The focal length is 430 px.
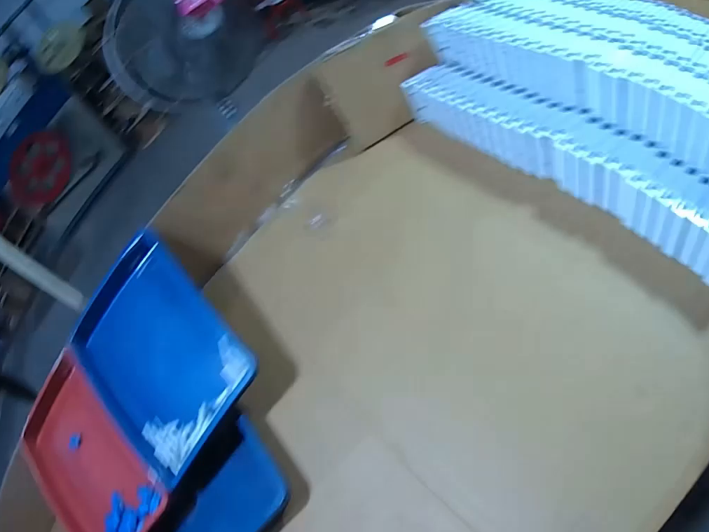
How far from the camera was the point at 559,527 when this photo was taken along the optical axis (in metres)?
0.343

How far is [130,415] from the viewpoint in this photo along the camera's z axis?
575mm

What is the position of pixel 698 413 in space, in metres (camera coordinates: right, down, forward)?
(0.362, 0.149, 0.331)

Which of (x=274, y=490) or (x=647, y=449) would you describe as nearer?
(x=647, y=449)

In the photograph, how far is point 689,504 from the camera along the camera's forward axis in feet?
2.148

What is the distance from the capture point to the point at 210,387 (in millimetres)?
559

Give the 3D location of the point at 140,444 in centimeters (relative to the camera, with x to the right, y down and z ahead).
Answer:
(-34.0, 24.3, 55.8)

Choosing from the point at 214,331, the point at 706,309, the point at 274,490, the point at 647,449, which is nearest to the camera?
the point at 647,449

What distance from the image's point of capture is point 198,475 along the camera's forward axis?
57.8cm

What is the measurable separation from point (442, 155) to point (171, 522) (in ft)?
2.442

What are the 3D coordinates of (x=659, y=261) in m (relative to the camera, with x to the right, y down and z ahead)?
(0.367, -0.018, 0.433)

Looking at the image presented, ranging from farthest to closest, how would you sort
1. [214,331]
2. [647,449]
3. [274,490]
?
[214,331]
[274,490]
[647,449]

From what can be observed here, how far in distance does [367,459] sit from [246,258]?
1.333 ft

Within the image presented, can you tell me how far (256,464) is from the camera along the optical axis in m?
0.518

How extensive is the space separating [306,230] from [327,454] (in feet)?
1.163

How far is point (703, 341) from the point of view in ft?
1.188

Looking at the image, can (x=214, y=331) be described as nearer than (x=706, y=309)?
No

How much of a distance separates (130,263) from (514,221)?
1.930 ft

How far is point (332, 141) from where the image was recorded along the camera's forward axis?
759 millimetres

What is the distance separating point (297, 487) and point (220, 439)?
145 mm

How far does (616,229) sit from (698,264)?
0.120 meters

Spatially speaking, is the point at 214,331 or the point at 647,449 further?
the point at 214,331

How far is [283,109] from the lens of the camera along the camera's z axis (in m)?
0.692
